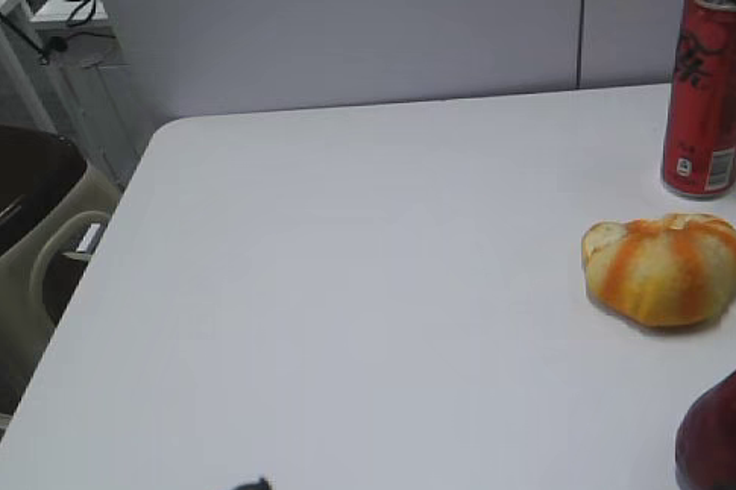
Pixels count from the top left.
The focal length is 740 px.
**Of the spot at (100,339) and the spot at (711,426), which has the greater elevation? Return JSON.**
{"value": "spot at (711,426)"}

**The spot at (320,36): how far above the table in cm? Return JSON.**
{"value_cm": 6.1}

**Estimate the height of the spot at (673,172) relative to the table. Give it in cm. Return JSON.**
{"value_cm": 1.6}

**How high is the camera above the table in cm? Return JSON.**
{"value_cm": 33.1}

